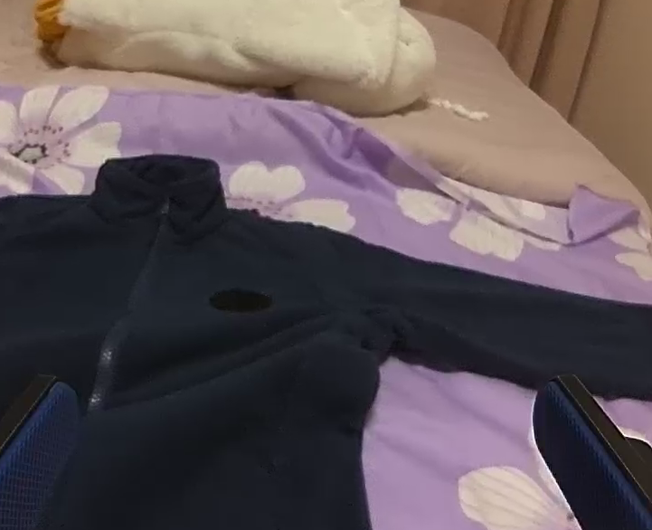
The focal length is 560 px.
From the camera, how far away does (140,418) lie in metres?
0.294

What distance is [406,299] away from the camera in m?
0.449

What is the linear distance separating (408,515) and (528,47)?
54.69 inches

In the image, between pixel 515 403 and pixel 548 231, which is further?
pixel 548 231

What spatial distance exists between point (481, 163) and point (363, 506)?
19.31 inches

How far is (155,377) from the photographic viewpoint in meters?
0.343

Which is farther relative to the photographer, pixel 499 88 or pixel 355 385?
pixel 499 88

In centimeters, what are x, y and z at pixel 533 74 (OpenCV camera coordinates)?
(59.2, -52.7, 143.3)

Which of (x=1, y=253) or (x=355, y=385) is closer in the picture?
(x=355, y=385)

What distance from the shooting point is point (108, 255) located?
44.9 centimetres

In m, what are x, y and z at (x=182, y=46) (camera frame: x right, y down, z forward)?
(-0.182, -0.275, 0.651)

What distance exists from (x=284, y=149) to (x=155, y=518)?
1.532 ft

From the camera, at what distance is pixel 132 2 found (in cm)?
64.6

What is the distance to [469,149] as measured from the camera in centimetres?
68.0

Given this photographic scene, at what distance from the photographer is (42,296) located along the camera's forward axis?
38.5 cm

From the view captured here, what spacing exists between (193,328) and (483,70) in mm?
856

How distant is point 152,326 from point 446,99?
1.987 ft

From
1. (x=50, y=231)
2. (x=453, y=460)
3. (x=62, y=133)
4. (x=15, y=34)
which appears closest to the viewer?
(x=453, y=460)

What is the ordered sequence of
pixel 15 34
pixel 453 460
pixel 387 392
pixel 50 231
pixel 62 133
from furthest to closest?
pixel 15 34, pixel 62 133, pixel 50 231, pixel 387 392, pixel 453 460

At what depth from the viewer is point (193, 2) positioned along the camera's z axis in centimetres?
64.3

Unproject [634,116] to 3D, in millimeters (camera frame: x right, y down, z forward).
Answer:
(778, -358, 1212)

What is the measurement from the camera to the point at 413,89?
2.373ft

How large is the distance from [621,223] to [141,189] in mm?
587
